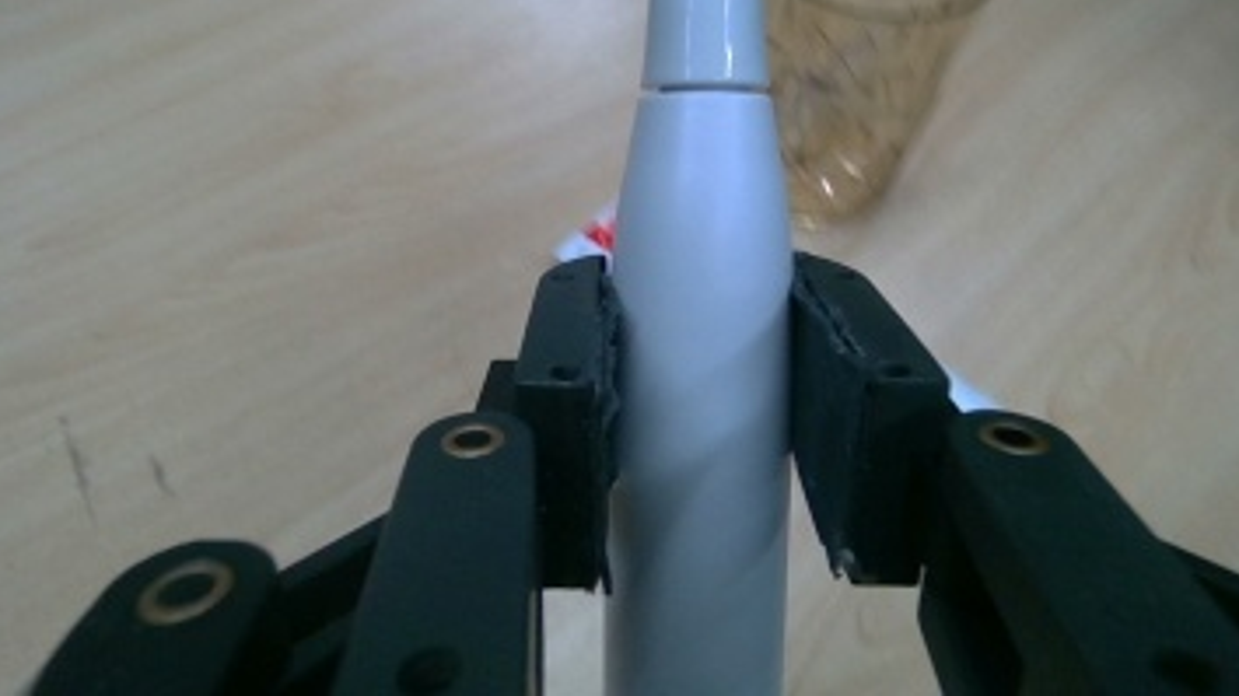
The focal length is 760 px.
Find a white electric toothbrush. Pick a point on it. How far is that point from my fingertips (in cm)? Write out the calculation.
Where the fingertips would meet: at (681, 327), depth ≈ 11.4 cm
White electric toothbrush: at (701, 267), depth ≈ 8.9 cm
Ahead = object depth - fingertip depth = 8.9 - 11.4 = -2.5 cm
Right of the fingertips ≈ 0.0 cm
Down from the fingertips ≈ -0.9 cm
Distance = √(ahead² + right² + down²) = √((-2.5)² + 0.0² + (-0.9)²) = 2.7 cm
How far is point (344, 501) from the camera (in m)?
0.236
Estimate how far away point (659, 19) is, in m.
0.093
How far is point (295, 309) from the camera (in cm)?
27.4
